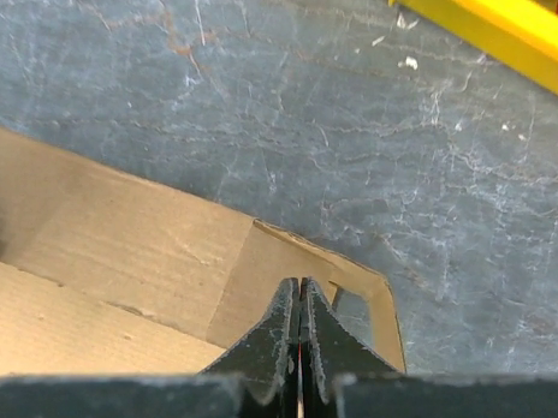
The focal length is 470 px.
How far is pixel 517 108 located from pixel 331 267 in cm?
15.4

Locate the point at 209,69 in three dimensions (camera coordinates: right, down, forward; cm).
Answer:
(-4.1, -8.3, 28.5)

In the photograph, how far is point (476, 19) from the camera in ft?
0.765

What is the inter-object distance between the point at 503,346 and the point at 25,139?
25.1 cm

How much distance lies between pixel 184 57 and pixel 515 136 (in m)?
0.197

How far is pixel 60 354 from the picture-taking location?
0.906 feet

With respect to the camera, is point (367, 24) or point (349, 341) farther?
point (367, 24)

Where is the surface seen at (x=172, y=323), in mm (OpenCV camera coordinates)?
(-38, 42, 171)

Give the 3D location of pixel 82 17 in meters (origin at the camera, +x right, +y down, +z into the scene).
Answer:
(-0.120, -0.117, 0.300)

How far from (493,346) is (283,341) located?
0.647ft

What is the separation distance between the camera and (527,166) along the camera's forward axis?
254 mm

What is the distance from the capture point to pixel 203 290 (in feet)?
0.566

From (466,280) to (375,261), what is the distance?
51mm

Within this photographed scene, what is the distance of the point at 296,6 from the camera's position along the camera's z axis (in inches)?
11.12

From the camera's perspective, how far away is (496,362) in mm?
244

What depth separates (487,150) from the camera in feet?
0.847

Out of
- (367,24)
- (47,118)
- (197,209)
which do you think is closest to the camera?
(197,209)

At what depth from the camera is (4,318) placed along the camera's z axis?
28.3 centimetres

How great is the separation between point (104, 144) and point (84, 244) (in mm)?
123

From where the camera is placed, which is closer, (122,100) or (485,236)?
(485,236)

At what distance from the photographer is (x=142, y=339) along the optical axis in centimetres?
27.1

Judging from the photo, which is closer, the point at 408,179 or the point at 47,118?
the point at 408,179

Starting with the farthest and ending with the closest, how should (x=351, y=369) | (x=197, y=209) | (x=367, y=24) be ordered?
(x=367, y=24)
(x=197, y=209)
(x=351, y=369)
